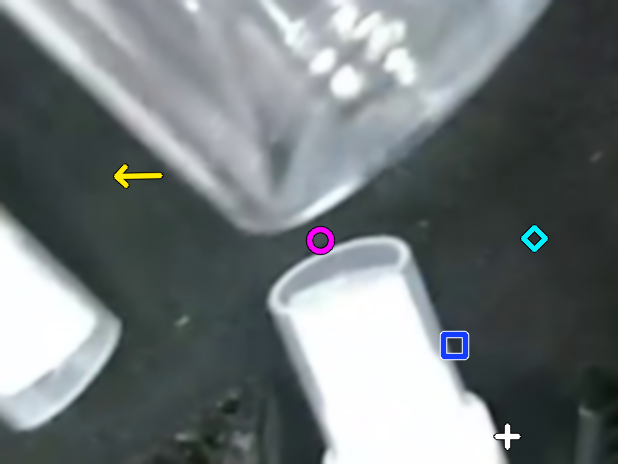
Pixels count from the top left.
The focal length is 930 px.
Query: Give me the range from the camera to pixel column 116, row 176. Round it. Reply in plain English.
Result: Approximately 0.12 m.
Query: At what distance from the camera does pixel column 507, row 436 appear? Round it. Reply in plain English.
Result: The camera is 0.13 m from pixel column 507, row 436.
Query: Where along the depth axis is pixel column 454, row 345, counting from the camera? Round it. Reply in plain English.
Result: 0.13 m.
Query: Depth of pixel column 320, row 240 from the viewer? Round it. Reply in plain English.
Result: Roughly 0.12 m from the viewpoint.
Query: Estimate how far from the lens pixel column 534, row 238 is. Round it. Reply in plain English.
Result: I'd estimate 0.12 m.
